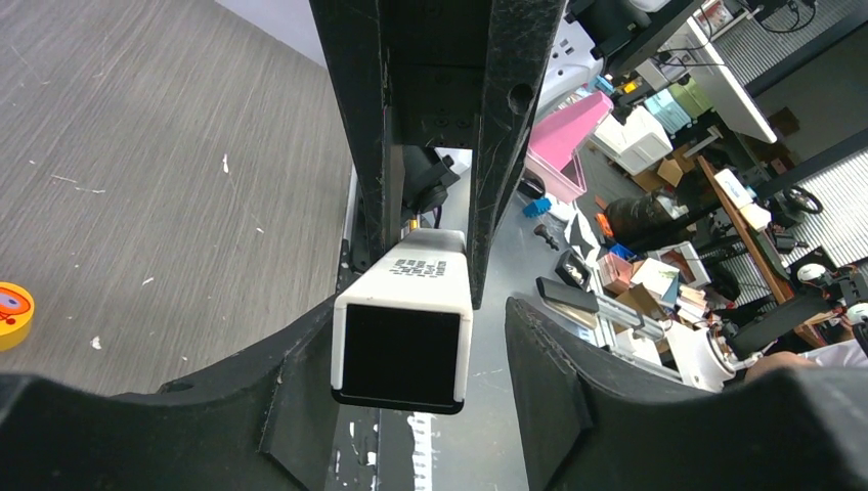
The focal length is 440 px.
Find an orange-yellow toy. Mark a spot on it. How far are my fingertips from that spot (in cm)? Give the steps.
Where the fingertips would meet: at (424, 301), depth ≈ 14.9 cm
Orange-yellow toy: at (13, 312), depth ≈ 29.1 cm
Ahead = object depth - fingertip depth = 29.1 - 14.9 = 14.2 cm
Right of the fingertips ≈ -27.7 cm
Down from the fingertips ≈ 2.6 cm
Total distance = √(ahead² + right² + down²) = √(14.2² + (-27.7)² + 2.6²) = 31.2 cm
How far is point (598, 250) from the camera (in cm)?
99.4
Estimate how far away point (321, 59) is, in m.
0.706
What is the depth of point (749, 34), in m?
3.982
